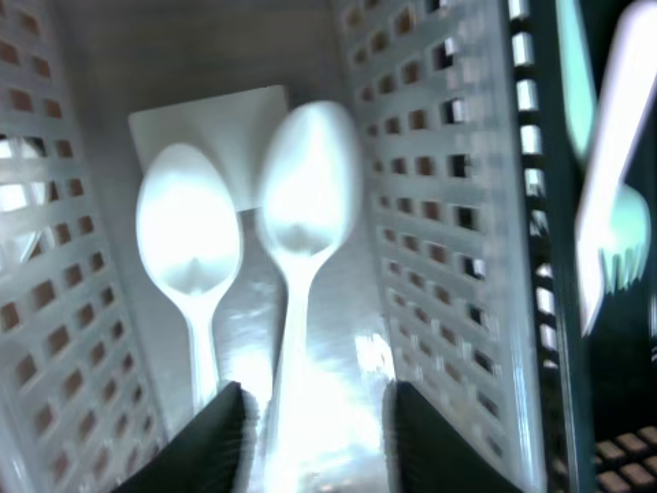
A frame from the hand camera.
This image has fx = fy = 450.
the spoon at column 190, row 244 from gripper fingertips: 4.0 inches.
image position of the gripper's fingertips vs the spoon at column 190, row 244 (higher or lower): Lower.
